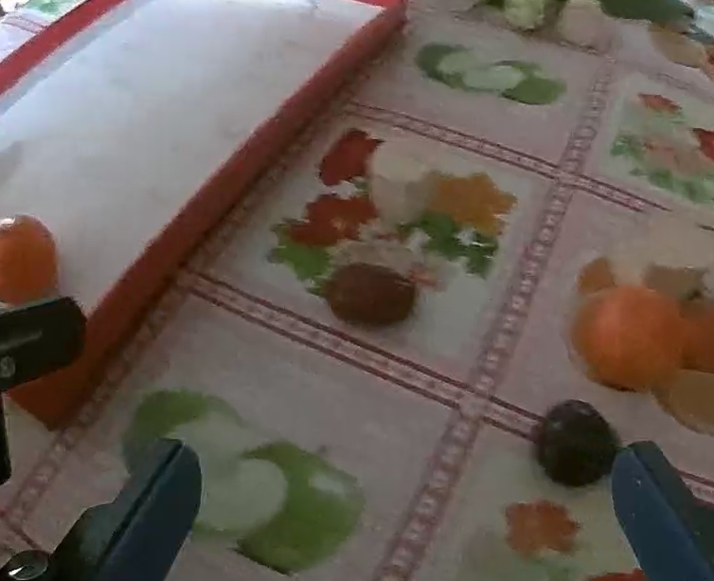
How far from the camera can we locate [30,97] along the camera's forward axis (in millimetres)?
304

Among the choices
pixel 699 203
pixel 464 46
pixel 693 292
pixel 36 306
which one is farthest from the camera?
pixel 464 46

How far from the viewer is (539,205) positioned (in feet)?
0.789

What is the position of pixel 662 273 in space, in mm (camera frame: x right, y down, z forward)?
(110, -6, 190)

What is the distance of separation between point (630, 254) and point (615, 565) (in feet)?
0.370

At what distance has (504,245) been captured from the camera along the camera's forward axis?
0.229 m

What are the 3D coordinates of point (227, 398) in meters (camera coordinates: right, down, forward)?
(-0.045, 0.037, 0.195)

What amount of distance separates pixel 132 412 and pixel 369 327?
0.298 ft

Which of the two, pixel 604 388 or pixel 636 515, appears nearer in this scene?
pixel 636 515

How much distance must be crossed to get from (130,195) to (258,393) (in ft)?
0.387

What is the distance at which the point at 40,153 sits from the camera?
0.272 m

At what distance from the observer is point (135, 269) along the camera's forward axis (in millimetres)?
193

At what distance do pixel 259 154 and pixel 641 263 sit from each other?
15.8 cm

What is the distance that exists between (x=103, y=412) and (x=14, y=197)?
0.443 feet

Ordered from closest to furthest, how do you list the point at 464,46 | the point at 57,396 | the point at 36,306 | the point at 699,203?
the point at 36,306
the point at 57,396
the point at 699,203
the point at 464,46

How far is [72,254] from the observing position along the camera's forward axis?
0.231 metres

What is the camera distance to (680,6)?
0.342 meters

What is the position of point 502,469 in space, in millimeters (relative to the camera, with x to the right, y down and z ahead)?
(46, 58, 177)

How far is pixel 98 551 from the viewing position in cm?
7.6

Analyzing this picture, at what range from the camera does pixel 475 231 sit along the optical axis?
0.233 meters

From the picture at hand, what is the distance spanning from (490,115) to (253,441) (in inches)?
7.58

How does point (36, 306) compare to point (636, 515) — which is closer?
point (636, 515)

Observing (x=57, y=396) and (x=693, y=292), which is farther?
(x=693, y=292)
